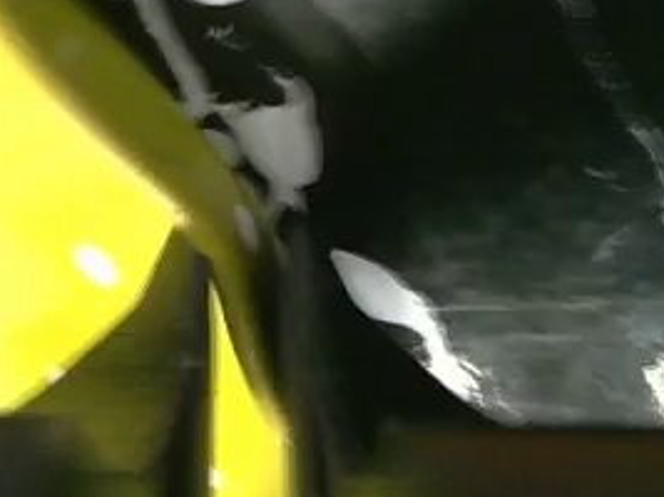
Operator: Estimate the camera's range to the surface at x=6, y=83. [inches]
Robot: Around 6.0 inches.
Operator: What distance is the surface at x=53, y=48 from the camera at? [inches]
Robot: I'd estimate 5.4 inches.
Operator: Say how far the surface at x=341, y=267 is from the surface at x=652, y=416. [inches]
Robot: My estimate is 1.9 inches.
Operator: Let me know the depth of the surface at x=521, y=460. [inches]
Robot: 1.4 inches.
Operator: Please compute the straight-line distance between the surface at x=53, y=48 and the surface at x=521, y=460. [inches]
Robot: Roughly 4.7 inches.
Operator: What is the depth value of the surface at x=341, y=267? [inches]
Robot: That's 6.1 inches.
Operator: Work out how far the surface at x=652, y=416 is from the camera's viewpoint. [inches]
Robot: Looks like 5.7 inches.
